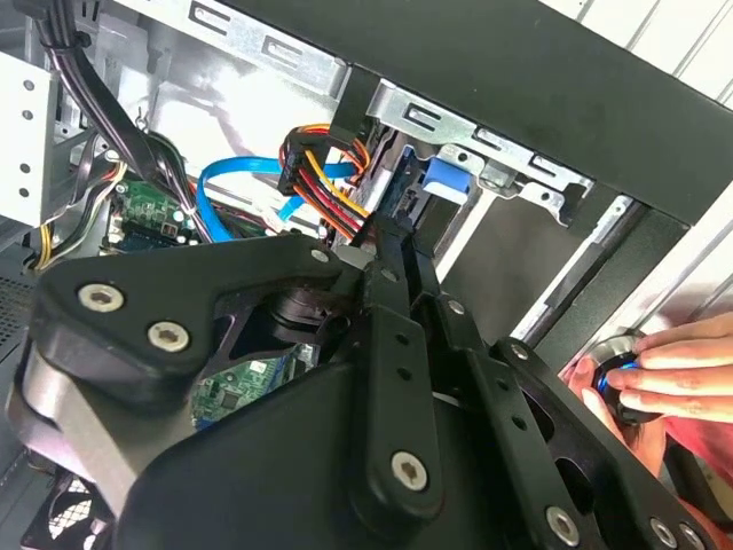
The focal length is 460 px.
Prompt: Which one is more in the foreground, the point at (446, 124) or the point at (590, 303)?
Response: point at (446, 124)

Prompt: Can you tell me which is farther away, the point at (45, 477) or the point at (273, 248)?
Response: point at (45, 477)

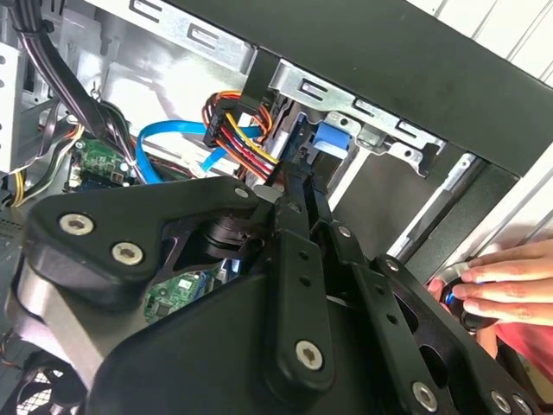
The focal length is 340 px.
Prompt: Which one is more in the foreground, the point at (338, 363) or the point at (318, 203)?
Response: point at (338, 363)

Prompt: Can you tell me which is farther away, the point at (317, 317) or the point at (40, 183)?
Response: point at (40, 183)

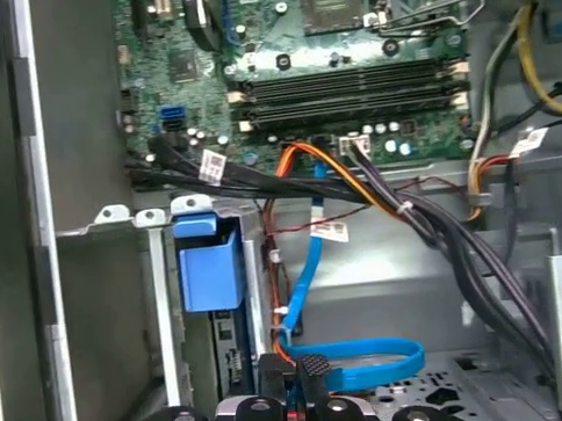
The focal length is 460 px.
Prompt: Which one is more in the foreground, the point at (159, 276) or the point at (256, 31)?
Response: point at (159, 276)

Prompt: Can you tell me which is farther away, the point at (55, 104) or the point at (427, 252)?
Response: point at (427, 252)

